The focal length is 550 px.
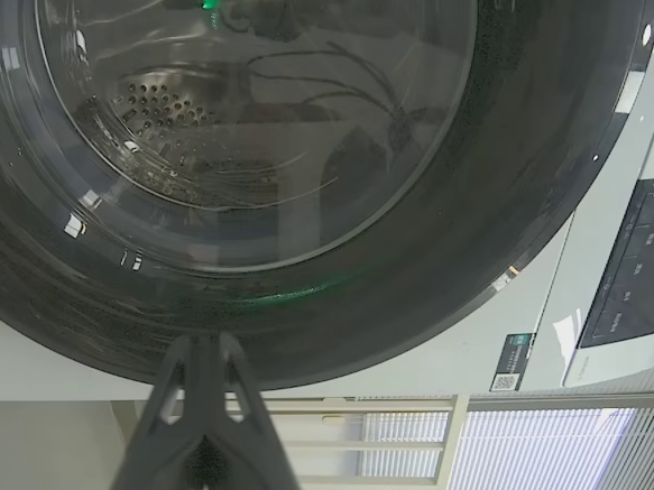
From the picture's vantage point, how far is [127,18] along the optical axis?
35.7 cm

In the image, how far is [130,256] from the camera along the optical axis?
15.37 inches

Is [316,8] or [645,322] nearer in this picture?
[316,8]

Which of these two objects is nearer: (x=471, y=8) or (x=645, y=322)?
(x=471, y=8)

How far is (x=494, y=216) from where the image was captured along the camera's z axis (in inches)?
15.05

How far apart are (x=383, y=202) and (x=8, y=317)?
0.286m

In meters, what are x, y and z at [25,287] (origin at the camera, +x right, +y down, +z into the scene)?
(-0.218, 0.031, 0.365)

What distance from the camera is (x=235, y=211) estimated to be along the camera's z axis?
1.349ft

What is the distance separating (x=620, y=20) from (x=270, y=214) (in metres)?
0.234

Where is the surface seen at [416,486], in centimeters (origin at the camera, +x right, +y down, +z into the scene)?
(27.1, 74.2, 175.5)

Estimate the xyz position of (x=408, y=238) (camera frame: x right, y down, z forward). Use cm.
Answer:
(5.5, -0.4, 39.8)

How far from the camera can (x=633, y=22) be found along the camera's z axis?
32.0 cm

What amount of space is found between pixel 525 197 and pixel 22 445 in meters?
1.043

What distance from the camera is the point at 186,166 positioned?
40.2 cm

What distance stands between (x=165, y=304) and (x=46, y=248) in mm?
97

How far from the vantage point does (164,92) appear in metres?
0.380

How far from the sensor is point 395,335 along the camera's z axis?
16.37 inches

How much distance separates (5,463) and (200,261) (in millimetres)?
812

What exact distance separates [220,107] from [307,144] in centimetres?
6.8

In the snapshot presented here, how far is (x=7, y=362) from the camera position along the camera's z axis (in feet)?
1.459

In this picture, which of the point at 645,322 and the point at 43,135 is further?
the point at 645,322
